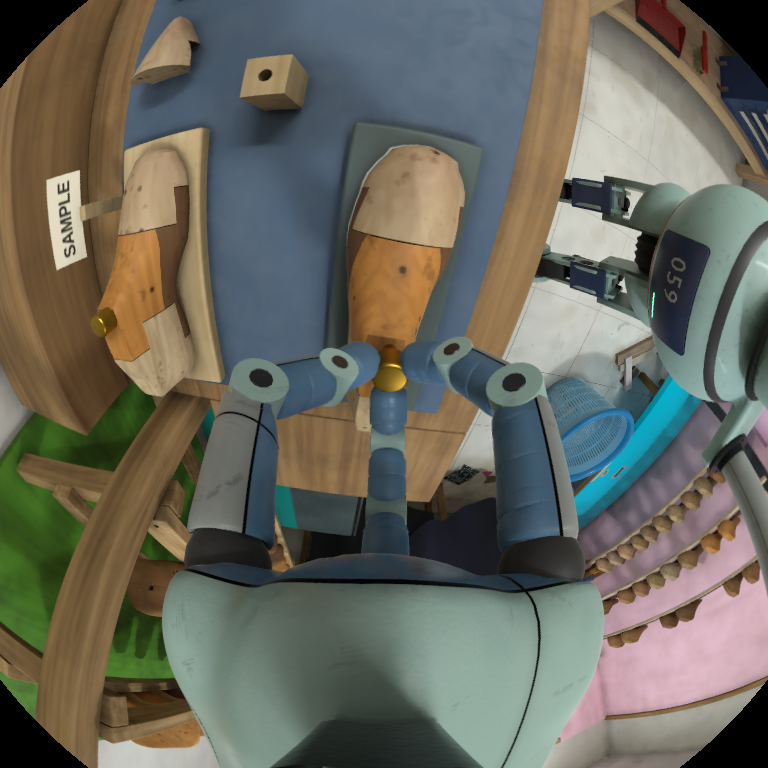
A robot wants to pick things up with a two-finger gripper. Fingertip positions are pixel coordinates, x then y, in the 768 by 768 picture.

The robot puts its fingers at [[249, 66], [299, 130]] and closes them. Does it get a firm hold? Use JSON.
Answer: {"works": true}

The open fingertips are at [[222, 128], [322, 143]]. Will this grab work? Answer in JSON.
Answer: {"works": false, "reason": "slips"}

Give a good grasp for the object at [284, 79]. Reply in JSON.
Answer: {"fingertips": [[271, 134], [291, 48]]}

